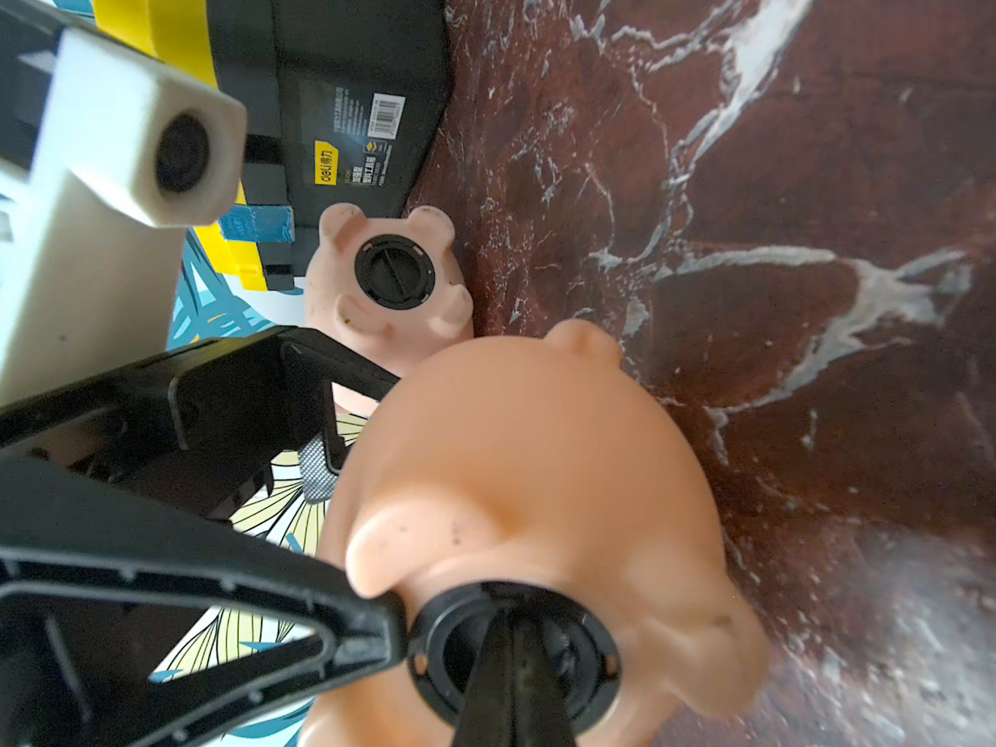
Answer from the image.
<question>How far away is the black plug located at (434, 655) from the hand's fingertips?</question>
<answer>1.7 cm.</answer>
